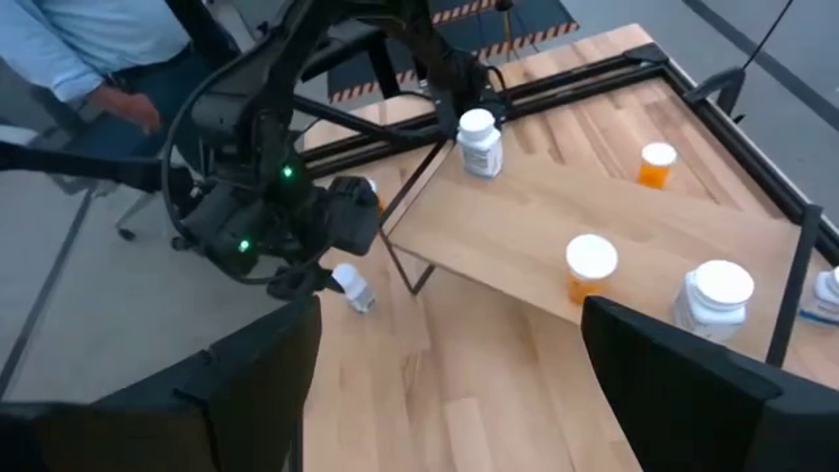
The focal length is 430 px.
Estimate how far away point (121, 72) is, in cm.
117.1
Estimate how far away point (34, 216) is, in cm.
259.4
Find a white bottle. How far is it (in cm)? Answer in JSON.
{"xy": [479, 135], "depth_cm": 50.6}
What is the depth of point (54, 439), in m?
0.04
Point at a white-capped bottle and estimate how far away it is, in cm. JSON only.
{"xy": [348, 269], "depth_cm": 61.4}
